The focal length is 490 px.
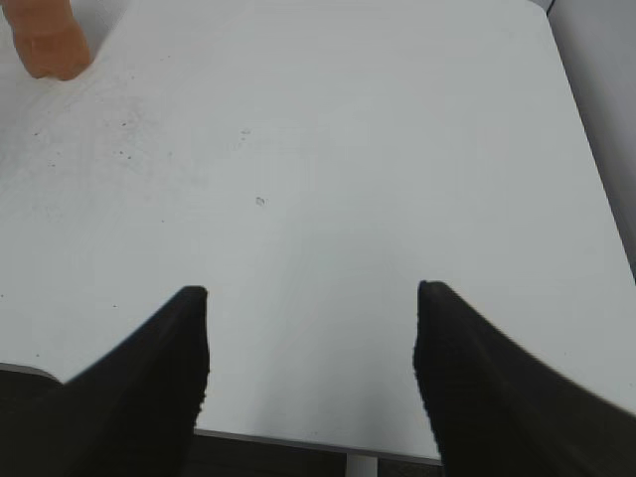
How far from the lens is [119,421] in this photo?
67 millimetres

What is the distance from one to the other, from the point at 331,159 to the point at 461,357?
0.370m

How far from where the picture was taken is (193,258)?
0.374m

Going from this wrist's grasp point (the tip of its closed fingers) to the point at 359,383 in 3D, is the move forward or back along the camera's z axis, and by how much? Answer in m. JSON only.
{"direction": "forward", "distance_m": 0.209}

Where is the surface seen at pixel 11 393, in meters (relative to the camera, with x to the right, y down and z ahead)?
(-0.196, 0.110, 0.312)

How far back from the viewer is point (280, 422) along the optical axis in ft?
1.019

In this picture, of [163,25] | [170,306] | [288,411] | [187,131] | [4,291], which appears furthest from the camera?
[163,25]

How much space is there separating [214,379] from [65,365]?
9.6 cm

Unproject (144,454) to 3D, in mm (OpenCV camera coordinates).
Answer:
(-27, 36, 76)

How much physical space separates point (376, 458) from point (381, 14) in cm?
49.8

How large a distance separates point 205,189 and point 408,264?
18.2cm

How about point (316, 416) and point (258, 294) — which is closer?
point (316, 416)

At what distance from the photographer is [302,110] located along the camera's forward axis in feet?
1.595

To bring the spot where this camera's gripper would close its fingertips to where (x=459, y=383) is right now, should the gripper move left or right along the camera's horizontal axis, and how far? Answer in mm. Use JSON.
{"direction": "right", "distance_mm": 27}

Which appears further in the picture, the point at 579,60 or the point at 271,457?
the point at 579,60

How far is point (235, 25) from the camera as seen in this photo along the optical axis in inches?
22.04

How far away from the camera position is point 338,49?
55.2 centimetres

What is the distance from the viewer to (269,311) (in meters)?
0.355

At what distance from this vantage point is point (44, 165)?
414 millimetres

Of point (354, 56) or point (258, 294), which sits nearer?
point (258, 294)

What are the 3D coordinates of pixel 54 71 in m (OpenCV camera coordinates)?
(-0.253, -0.142, 0.467)

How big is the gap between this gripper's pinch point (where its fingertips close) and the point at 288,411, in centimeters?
21.8

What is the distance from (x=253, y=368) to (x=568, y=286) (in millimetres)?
256

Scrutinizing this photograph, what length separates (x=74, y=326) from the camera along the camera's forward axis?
1.096 ft

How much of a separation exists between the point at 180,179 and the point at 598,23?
1.666 ft

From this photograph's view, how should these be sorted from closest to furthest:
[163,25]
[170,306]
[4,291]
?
[170,306]
[4,291]
[163,25]

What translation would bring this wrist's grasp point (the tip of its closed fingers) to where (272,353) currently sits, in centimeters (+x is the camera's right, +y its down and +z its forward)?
(-3.2, 6.6, 21.5)
